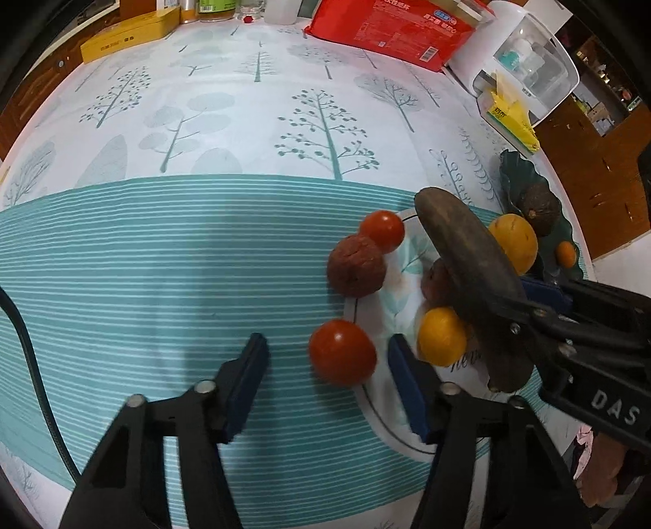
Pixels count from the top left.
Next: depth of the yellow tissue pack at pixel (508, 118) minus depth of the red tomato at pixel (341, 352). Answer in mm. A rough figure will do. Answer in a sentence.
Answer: The front-to-back separation from the red tomato at pixel (341, 352) back to the yellow tissue pack at pixel (508, 118) is 185mm.
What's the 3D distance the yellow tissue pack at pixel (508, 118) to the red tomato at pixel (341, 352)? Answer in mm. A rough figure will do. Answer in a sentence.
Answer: The Euclidean distance from the yellow tissue pack at pixel (508, 118) to the red tomato at pixel (341, 352) measures 488mm.
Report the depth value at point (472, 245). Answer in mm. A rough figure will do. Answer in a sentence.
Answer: The range from the camera to point (472, 245) is 108mm.
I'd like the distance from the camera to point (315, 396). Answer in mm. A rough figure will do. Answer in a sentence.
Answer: The distance from the camera to point (315, 396) is 123mm.
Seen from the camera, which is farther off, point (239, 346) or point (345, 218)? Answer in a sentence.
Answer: In this photo, of point (239, 346) and point (345, 218), the more distant one is point (345, 218).
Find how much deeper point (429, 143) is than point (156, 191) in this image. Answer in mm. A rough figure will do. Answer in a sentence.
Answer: With point (156, 191) set to zero depth, point (429, 143) sits at 93mm.
